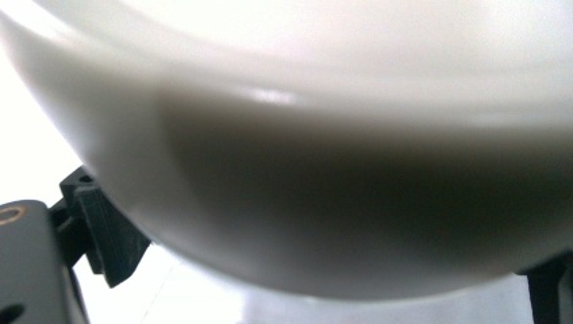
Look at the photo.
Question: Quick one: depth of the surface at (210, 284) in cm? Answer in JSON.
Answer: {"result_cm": 17}

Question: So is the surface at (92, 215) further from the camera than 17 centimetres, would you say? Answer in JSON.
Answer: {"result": false}

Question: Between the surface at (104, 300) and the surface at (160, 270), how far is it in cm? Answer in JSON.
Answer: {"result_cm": 3}

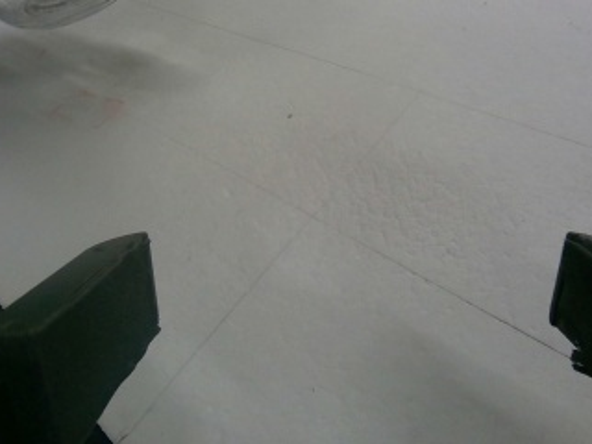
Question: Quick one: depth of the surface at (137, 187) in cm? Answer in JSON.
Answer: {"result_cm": 21}

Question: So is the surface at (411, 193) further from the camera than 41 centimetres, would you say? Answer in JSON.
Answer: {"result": false}

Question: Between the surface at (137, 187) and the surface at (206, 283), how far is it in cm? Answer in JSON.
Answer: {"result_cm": 7}

